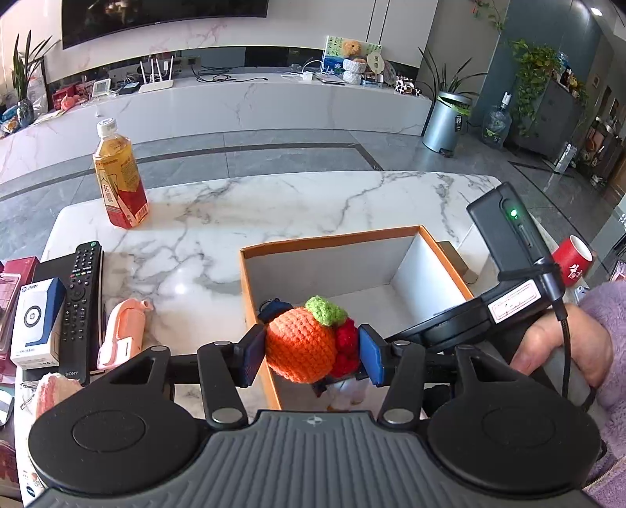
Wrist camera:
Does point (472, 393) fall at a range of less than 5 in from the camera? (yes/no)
Yes
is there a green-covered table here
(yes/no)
No
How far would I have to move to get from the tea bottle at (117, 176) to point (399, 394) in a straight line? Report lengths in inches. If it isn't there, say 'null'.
16.9 in
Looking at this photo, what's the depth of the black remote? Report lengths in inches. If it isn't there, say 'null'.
10.9 in
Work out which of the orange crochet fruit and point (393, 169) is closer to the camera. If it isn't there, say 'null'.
The orange crochet fruit
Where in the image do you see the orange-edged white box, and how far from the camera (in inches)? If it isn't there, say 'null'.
(333, 240), 11.8 in
